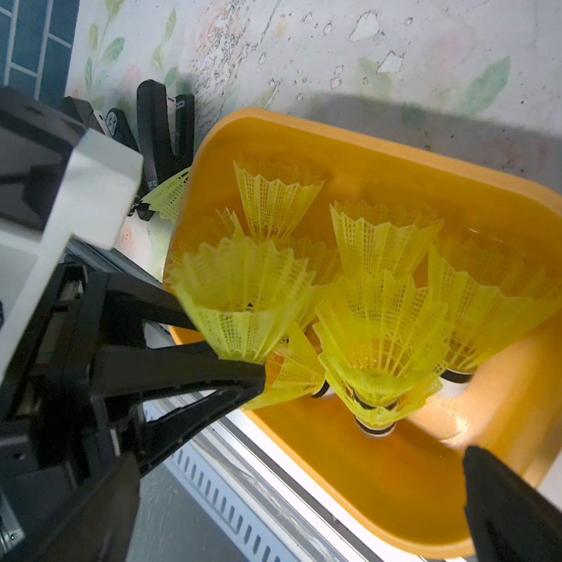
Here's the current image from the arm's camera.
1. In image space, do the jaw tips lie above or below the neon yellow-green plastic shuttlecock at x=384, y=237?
In the picture, the jaw tips are below the neon yellow-green plastic shuttlecock at x=384, y=237.
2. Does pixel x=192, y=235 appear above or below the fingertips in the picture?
In the picture, pixel x=192, y=235 is above the fingertips.
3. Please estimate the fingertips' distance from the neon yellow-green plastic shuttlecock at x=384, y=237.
Measured from the fingertips, the neon yellow-green plastic shuttlecock at x=384, y=237 is 113 mm away.
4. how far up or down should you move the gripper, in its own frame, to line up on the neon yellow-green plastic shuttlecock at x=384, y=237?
The up/down offset of the neon yellow-green plastic shuttlecock at x=384, y=237 from the tool axis, in the tool frame, is 27 mm up.
